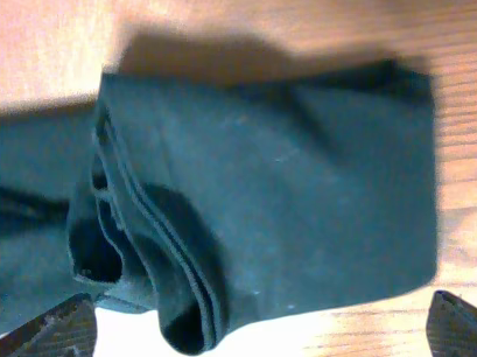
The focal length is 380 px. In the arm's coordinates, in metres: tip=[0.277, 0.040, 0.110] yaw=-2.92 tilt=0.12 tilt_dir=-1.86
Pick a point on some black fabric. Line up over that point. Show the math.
Black fabric: pixel (232, 203)
Going straight down, the gripper lands at: (248, 199)
Error right in the image ≈ -0.007 m
Error up in the image ≈ -0.002 m
Image right, in the arm's axes = (cos(yaw), sin(yaw)) = (cos(-2.92), sin(-2.92)) = (-0.976, -0.220)
Image up, in the arm's axes = (-sin(yaw), cos(yaw)) = (0.220, -0.976)
Move = error right · image right + error up · image up = -0.007 · (-0.976, -0.220) + (-0.002) · (0.220, -0.976) = (0.006, 0.003) m
Goal = tip + move = (0.277, 0.040) + (0.006, 0.003) = (0.283, 0.043) m
Length of the move = √(0.006² + 0.003²) = 0.007 m
Already lined up (within 0.02 m)? 0.007 < 0.02, so yes
